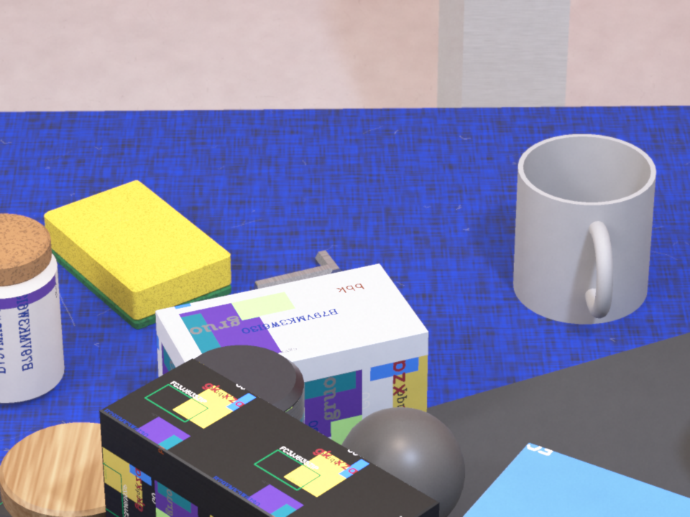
Not the pixel distance, the real one: how far is the mug near (582, 239) from the sponge near (137, 253)? Roughly is fine.
0.3 m
Distance of the sponge near (137, 253) from the lens? Roughly is fine.
1.6 m
The mug near (582, 239): less than 3.5 m from camera?
yes
Depth of pixel (346, 75) from the viewer? Roughly is fine.
3.4 m
Tell me how much more distant pixel (187, 208) is than pixel (12, 266). Roughly is fine.
0.2 m
If I drew a straight line from pixel (494, 515) to pixel (12, 266), how long would it be? Roughly is fine.
0.5 m
Along the viewing direction, how far away is pixel (0, 248)? Roughly is fine.
1.5 m
Compute the depth of pixel (640, 424) in camera coordinates. Roughly is fine.
1.5 m
